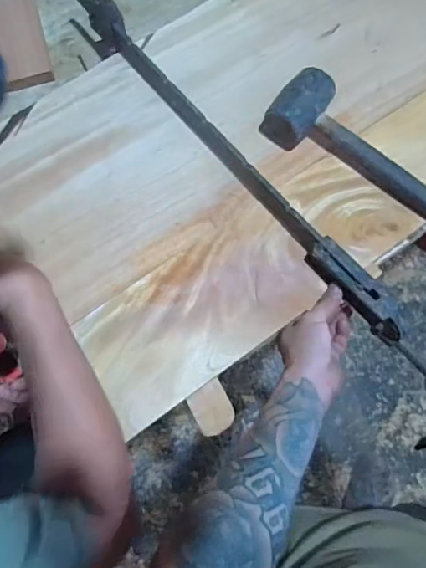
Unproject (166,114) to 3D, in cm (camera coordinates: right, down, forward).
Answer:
(-6.7, -24.1, 65.7)

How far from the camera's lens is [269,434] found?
1.565ft

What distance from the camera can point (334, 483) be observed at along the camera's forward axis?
131.7 centimetres

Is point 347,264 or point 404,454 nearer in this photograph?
point 347,264

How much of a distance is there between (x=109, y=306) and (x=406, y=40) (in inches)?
22.85

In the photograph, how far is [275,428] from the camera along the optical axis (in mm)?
480

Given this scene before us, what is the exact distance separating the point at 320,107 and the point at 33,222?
0.403 m

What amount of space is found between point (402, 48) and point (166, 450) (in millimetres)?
1125

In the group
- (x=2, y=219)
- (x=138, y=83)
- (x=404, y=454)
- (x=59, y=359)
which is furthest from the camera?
(x=404, y=454)

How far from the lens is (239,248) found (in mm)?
603

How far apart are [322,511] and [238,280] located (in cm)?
31.2

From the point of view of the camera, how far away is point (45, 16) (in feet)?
2.495

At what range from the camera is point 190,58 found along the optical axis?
0.650m

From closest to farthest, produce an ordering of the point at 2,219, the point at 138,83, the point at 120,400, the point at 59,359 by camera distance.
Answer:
the point at 59,359
the point at 120,400
the point at 2,219
the point at 138,83

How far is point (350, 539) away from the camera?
484 mm

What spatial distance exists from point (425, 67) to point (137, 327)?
55.5 centimetres

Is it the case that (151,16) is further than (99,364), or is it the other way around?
(151,16)

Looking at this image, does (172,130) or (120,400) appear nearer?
(120,400)

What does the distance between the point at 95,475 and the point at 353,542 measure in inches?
10.48

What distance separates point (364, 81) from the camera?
666 mm

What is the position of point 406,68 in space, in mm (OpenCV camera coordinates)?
(283, -316, 672)

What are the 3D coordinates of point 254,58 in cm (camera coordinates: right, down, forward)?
(6.0, -32.9, 66.9)

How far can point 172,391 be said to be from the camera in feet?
1.842
